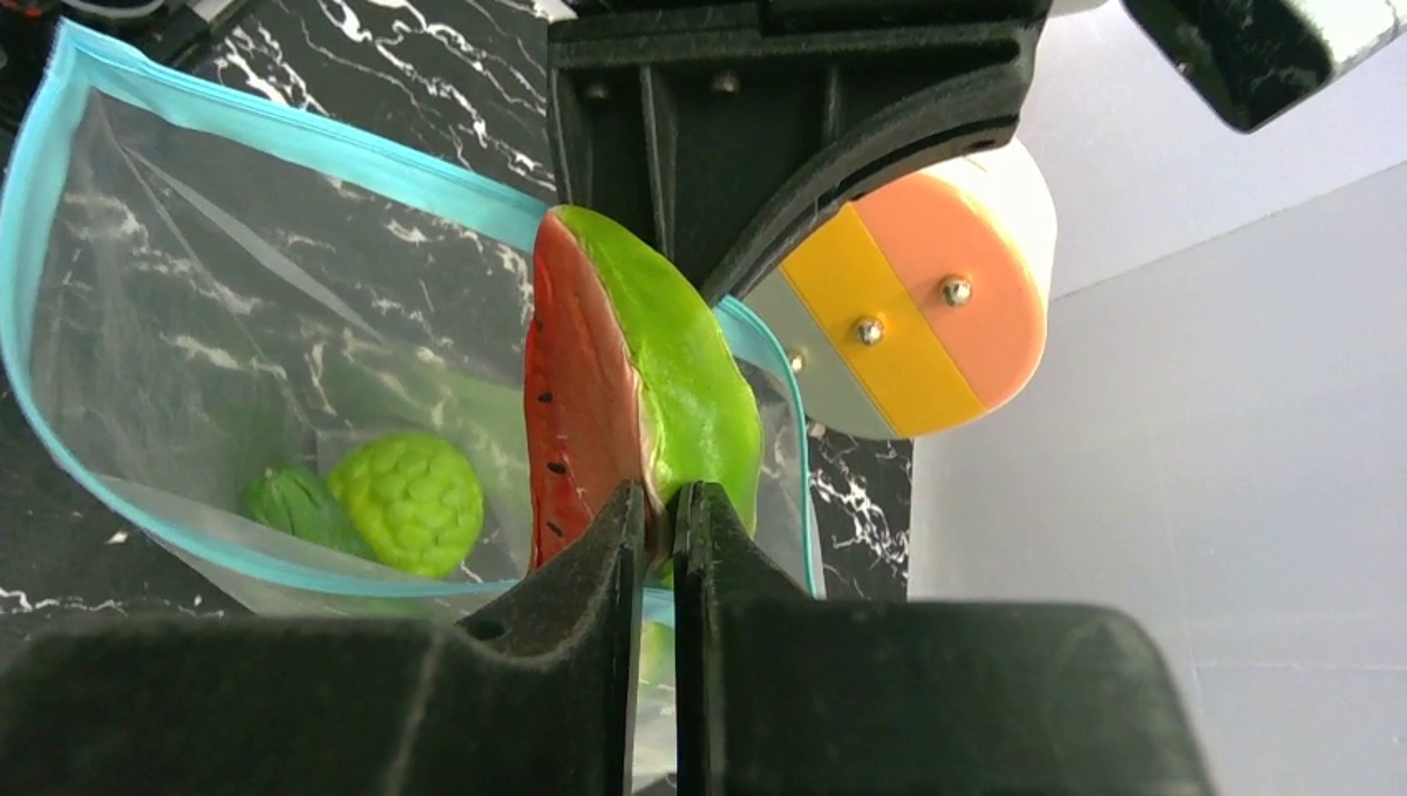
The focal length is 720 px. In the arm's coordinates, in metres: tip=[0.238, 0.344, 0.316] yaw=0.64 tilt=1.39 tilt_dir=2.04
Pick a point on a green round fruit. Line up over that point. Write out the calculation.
Green round fruit: pixel (402, 485)
Going straight down, the gripper lands at: (664, 488)
Error right in the picture ≈ 0.024 m, after correcting for the viewing angle (in raw pixels, the point is left of the landing spot)
Error up in the picture ≈ 0.058 m
Picture right, in the arm's axes = (cos(yaw), sin(yaw)) = (cos(0.64), sin(0.64)) = (0.802, 0.597)
Picture up, in the arm's axes = (-sin(yaw), cos(yaw)) = (-0.597, 0.802)
Move = error right × picture right + error up × picture up = 0.024 × (0.802, 0.597) + 0.058 × (-0.597, 0.802) = (-0.015, 0.061) m
New position = tip + move = (0.238, 0.344) + (-0.015, 0.061) = (0.223, 0.405) m
Distance to move = √((-0.015)² + 0.061²) = 0.063 m
Lined up already (within 0.02 m)? 0.063 ≥ 0.02, so no
